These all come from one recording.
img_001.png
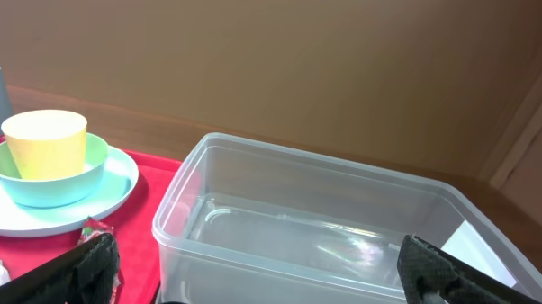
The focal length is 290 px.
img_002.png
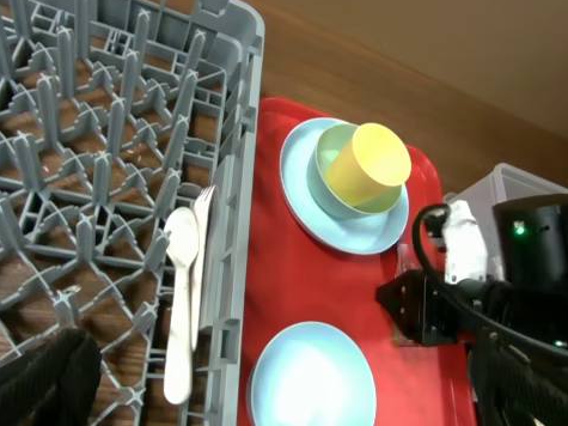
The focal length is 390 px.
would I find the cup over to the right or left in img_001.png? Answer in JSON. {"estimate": "left"}
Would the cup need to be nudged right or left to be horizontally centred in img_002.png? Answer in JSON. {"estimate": "left"}
